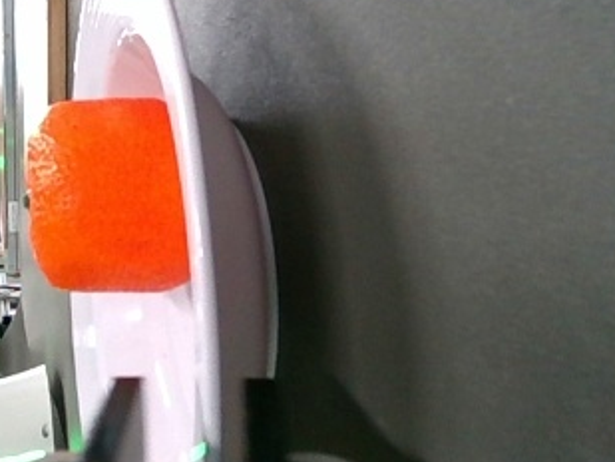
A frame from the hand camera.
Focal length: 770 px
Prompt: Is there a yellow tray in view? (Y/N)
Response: N

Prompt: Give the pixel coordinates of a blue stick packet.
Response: blue stick packet not visible

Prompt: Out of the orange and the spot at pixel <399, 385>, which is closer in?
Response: the spot at pixel <399, 385>

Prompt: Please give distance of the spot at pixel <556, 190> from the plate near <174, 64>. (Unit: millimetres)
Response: 79 mm

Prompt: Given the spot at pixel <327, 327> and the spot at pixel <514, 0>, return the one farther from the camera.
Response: the spot at pixel <327, 327>

